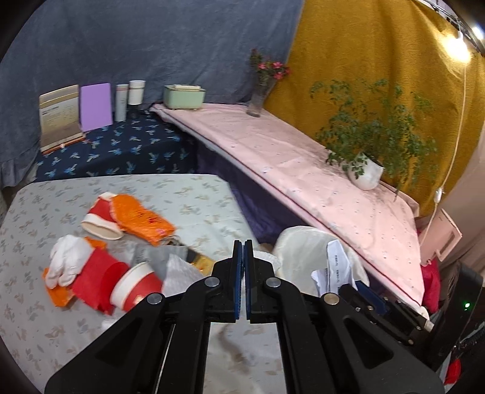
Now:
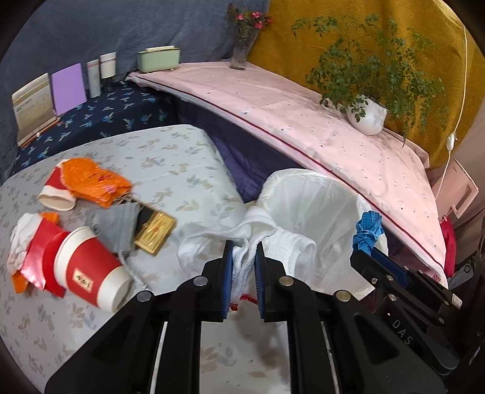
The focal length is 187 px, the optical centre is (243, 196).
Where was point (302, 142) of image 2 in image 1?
[308, 203]
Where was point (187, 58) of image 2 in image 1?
[208, 97]
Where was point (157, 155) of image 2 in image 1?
[193, 204]
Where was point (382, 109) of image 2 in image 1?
[378, 168]
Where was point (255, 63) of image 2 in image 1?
[269, 111]
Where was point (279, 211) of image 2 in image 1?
[286, 258]
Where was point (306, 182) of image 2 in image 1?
[309, 236]
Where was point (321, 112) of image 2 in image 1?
[325, 169]
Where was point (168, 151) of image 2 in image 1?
[201, 200]
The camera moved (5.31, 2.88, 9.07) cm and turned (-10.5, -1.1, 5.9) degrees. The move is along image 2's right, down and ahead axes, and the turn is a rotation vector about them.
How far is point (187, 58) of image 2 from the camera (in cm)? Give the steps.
Same point in image 1: (208, 97)
Lens distortion: too large to triangulate
Depth ≈ 81.6 cm
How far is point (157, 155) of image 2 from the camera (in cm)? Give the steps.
Same point in image 1: (193, 204)
Lens distortion: too large to triangulate
Depth ≈ 31.4 cm
